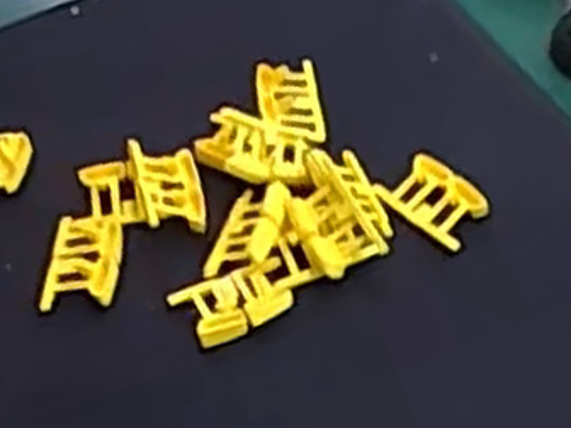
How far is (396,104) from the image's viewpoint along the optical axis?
1.780 feet

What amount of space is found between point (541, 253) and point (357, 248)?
73mm

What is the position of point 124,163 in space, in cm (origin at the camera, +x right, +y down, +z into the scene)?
(-6.4, -2.0, 49.3)

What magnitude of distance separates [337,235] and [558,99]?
5.64 inches

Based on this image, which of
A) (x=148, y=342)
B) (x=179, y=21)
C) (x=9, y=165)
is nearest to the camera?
(x=148, y=342)

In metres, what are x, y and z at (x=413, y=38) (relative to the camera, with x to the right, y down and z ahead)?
(0.058, -0.079, 0.549)

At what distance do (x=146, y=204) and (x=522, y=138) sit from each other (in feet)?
0.54

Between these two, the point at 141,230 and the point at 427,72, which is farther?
the point at 427,72

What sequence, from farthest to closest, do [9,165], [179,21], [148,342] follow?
[179,21], [9,165], [148,342]

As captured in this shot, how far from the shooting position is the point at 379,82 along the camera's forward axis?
1.791ft

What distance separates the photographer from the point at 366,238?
46.6 centimetres

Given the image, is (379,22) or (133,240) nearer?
(133,240)

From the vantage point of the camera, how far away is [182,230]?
19.14 inches

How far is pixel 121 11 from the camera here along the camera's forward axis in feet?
1.89

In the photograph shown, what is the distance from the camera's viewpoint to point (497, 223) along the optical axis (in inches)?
19.17

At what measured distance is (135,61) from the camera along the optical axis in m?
0.55

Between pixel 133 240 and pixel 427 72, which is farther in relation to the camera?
pixel 427 72

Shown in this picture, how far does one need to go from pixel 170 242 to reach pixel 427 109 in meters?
0.14

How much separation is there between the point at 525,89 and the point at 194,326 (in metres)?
0.19

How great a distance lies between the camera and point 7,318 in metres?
0.47

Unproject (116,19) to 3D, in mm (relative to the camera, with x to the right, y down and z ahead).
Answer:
(-79, -91, 572)

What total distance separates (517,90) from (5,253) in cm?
23.2

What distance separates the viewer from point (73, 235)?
482 mm
